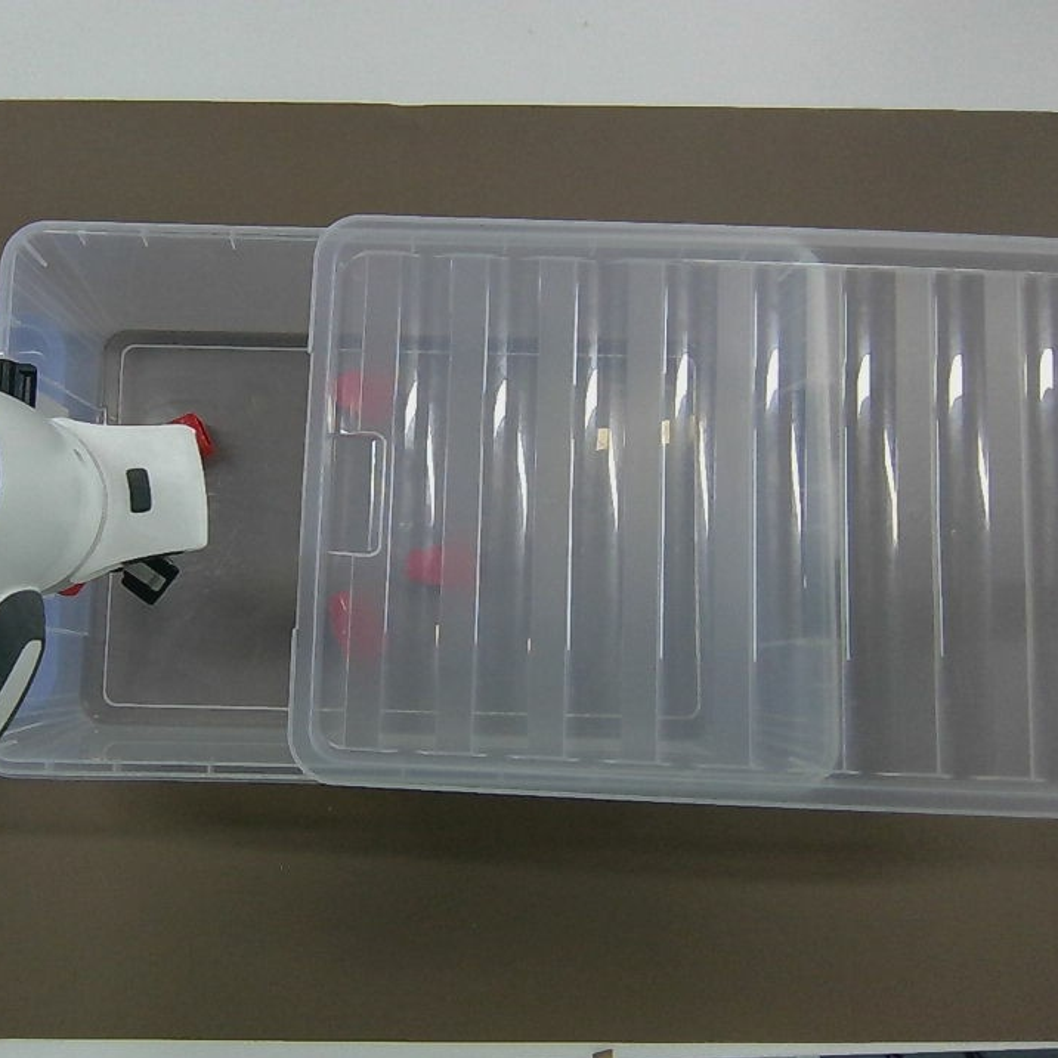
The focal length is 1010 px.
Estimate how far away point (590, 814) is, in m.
0.835
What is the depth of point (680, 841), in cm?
83.2
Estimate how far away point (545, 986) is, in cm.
81.5
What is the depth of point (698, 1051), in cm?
81.4
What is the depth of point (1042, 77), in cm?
91.1
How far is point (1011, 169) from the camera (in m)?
0.891
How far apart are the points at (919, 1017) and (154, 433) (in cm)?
76.4
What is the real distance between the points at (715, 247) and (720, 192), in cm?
22.4
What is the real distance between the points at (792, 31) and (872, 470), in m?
0.436
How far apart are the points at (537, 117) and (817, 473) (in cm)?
41.5
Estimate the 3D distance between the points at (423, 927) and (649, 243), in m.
0.554
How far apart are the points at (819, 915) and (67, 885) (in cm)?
61.0
